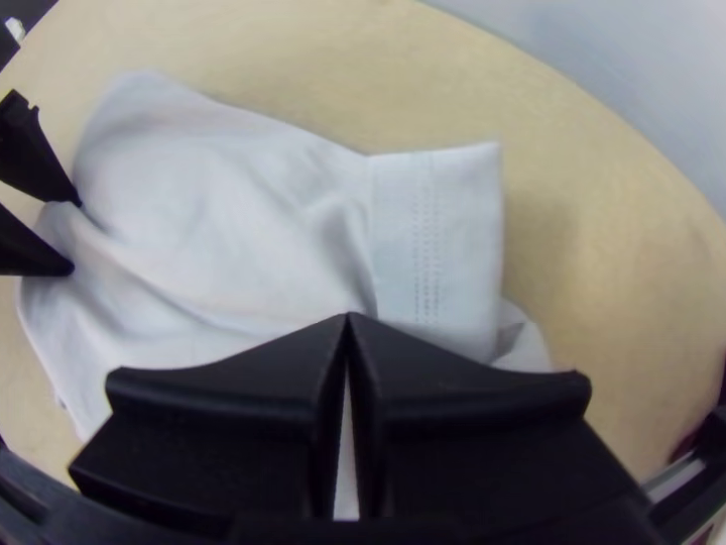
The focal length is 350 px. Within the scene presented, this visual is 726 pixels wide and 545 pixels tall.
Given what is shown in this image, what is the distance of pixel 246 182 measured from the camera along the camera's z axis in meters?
0.14

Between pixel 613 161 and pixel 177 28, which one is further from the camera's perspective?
pixel 177 28

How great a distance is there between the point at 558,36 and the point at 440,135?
0.514ft

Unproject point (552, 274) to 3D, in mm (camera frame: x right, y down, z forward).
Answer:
(97, 3, 159)

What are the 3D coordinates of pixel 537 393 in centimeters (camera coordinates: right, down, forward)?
(2.4, 1.7, 4.1)

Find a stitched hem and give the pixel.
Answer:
[429, 232]

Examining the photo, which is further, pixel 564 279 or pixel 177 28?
pixel 177 28

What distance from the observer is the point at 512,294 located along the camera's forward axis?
0.16 metres

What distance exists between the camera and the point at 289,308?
0.13 m

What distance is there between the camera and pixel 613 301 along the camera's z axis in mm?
154

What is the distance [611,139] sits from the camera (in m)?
0.17

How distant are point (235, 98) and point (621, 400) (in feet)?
0.96

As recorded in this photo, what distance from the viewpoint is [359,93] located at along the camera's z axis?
18.2cm

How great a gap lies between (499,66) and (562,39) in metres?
0.08

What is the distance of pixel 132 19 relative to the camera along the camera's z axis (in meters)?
0.22

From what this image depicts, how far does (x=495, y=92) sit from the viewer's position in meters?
0.18

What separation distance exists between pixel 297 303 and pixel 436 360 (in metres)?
0.08
